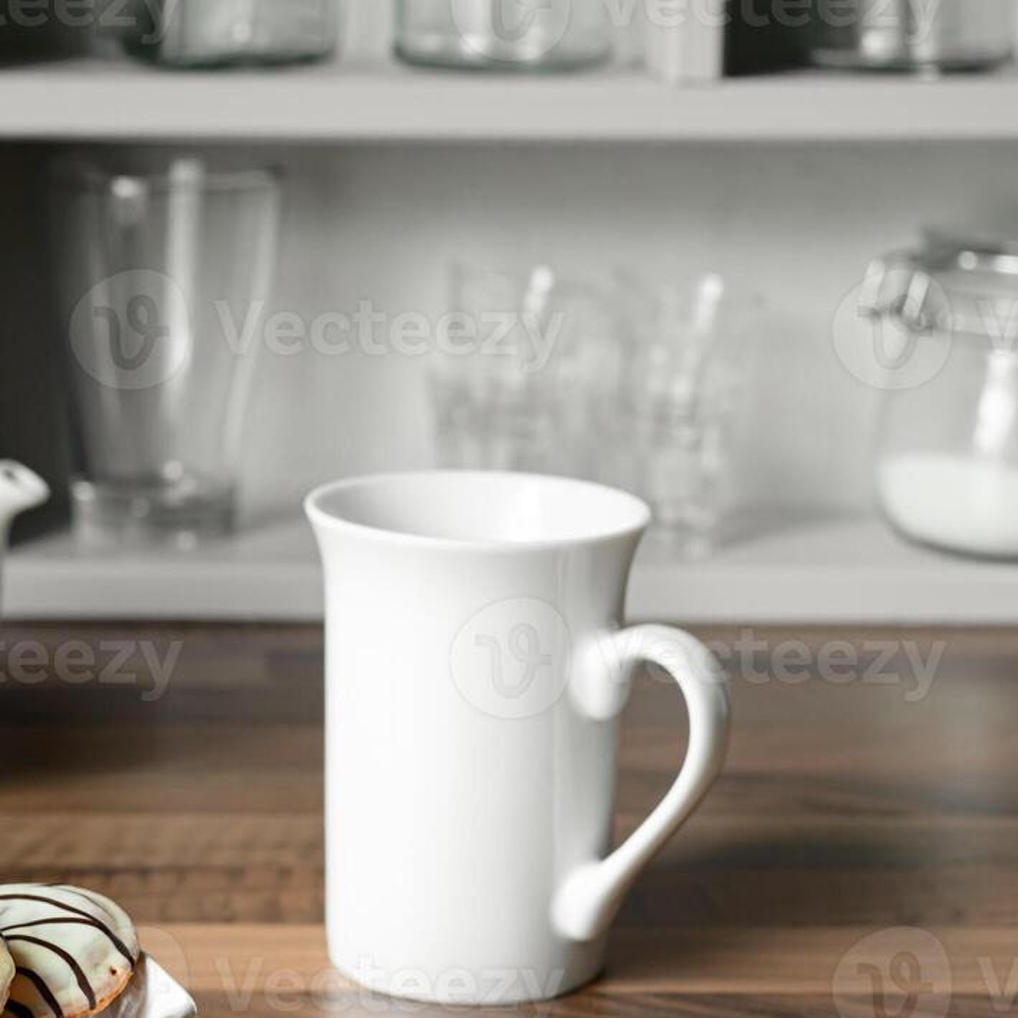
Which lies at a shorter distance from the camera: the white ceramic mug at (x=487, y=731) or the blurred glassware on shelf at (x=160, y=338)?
The white ceramic mug.
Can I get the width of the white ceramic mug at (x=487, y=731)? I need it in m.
Roughly 0.110 m.
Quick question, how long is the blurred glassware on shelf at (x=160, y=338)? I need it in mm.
Roughly 144 mm.
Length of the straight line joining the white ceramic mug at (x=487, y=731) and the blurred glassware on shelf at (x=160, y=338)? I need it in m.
Roughly 0.396 m.
